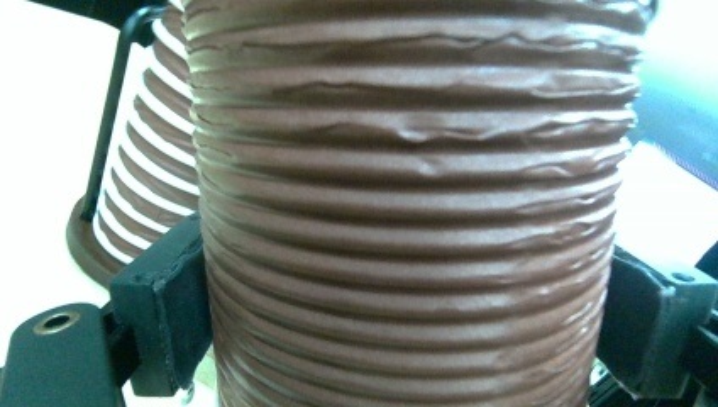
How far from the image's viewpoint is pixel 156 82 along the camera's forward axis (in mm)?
162

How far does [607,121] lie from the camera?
0.165 ft

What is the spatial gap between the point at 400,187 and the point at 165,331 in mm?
48

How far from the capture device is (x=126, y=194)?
18.2 centimetres

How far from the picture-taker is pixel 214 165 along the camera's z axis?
0.185ft

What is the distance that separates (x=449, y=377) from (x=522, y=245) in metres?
0.02

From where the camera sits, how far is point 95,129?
29.9 centimetres

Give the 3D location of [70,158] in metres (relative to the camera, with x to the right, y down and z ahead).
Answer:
(-0.199, -0.031, 0.252)

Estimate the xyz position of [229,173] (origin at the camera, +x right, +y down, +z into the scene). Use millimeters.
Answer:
(-19, -4, 54)

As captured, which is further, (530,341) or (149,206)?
(149,206)

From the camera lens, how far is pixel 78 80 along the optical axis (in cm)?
34.9

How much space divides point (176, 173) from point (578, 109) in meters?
0.17

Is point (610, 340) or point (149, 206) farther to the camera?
point (149, 206)

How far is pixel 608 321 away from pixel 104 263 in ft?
0.70

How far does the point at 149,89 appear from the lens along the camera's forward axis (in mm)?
163

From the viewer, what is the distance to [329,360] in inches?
2.05

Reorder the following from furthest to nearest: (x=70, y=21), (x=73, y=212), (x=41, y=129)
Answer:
(x=70, y=21) → (x=41, y=129) → (x=73, y=212)

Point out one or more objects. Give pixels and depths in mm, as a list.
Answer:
- ribbed cup wall [412,211]: 45 mm
